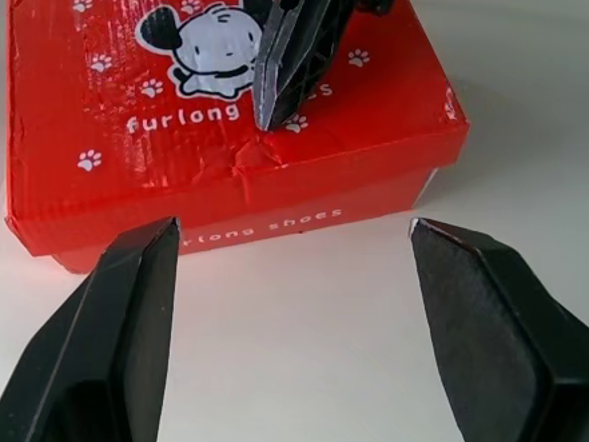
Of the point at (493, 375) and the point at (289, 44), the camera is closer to the point at (493, 375).
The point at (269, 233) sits 24.2 centimetres from the camera.
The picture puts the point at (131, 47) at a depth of 22.7 centimetres.
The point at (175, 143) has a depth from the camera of 20.4 centimetres.
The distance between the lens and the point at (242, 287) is 23.9 centimetres.
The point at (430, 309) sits 9.8 centimetres from the camera.
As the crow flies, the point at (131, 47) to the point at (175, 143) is 5.8 centimetres.
